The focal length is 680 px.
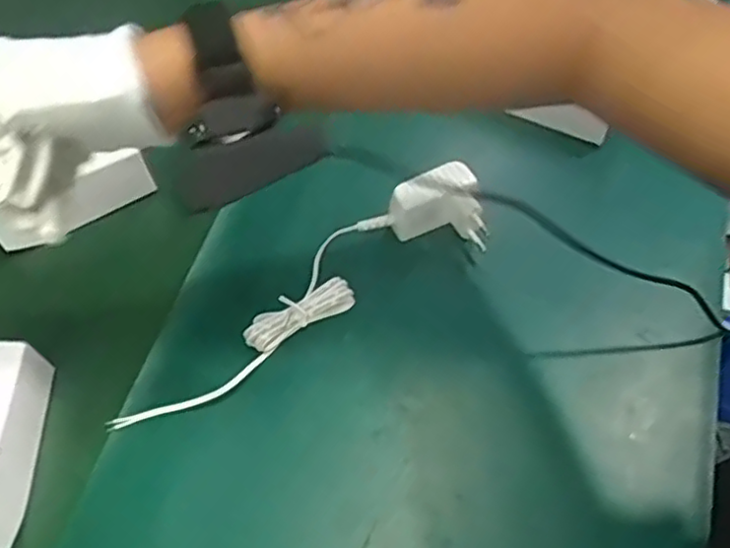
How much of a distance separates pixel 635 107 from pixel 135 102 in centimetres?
22.0

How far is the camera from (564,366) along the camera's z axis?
449mm

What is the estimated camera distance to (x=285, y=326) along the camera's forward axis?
436mm

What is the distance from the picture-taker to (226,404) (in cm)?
42.0

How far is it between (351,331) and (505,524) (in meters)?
0.149

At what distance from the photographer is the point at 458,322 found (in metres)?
0.456

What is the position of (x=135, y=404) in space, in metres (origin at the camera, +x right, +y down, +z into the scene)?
(-0.143, 0.081, 0.416)

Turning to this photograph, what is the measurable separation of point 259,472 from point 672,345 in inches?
10.71

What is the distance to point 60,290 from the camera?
516 millimetres

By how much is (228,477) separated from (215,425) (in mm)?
34

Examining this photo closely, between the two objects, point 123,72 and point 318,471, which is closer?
point 123,72

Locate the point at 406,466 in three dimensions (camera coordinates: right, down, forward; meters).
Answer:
(0.024, 0.114, 0.405)

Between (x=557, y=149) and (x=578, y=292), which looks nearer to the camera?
(x=578, y=292)

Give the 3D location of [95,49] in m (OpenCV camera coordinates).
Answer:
(-0.121, -0.100, 0.302)

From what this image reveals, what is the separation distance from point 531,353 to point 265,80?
9.78 inches

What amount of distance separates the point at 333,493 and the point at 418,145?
275mm

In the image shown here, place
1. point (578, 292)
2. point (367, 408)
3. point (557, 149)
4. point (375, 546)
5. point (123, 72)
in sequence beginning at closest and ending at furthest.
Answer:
point (123, 72), point (375, 546), point (367, 408), point (578, 292), point (557, 149)

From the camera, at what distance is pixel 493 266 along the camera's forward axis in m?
0.475

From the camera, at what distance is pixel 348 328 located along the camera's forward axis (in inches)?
17.64

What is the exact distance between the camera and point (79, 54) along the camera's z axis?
0.992 ft

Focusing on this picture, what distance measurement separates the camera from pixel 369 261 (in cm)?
46.6

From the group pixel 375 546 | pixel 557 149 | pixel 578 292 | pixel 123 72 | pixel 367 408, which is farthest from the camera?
pixel 557 149

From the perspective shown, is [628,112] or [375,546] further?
[375,546]
